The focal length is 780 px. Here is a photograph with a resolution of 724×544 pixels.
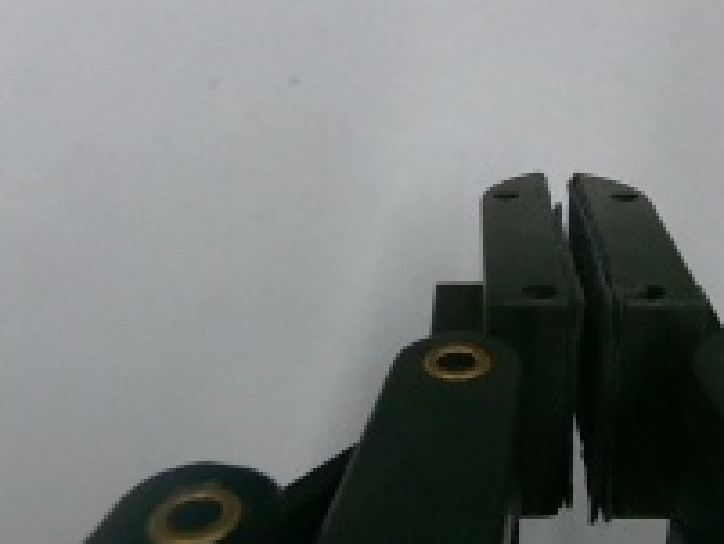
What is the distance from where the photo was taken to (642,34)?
0.480ft

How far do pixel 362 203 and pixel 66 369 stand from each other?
0.168 feet

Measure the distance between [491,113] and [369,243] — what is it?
3.3cm

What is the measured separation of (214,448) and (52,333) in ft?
0.102

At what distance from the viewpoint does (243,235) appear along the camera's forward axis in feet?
0.436

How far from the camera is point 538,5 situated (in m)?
0.150

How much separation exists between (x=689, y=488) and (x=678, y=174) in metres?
0.074

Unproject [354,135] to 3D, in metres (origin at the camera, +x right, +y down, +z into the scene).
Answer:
(-0.001, -0.024, 0.140)

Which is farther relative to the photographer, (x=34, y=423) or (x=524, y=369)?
(x=34, y=423)

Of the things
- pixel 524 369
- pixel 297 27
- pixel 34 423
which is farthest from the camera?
pixel 297 27

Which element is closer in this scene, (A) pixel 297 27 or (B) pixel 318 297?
(B) pixel 318 297

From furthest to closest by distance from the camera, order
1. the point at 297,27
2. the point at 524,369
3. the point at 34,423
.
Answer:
1. the point at 297,27
2. the point at 34,423
3. the point at 524,369

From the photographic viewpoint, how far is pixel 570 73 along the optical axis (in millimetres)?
143

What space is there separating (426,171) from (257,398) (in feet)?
0.151

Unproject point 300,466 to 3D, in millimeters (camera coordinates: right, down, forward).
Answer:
(-8, 27, 114)

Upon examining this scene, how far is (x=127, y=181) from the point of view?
0.452ft

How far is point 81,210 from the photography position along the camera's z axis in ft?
0.446

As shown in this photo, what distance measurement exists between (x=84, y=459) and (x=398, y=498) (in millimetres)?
74

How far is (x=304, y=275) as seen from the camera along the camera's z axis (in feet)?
0.424

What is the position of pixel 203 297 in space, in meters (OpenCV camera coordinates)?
(-0.024, 0.004, 0.129)

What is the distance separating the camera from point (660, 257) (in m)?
0.083

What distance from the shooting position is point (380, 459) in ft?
0.204

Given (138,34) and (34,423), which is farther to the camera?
(138,34)
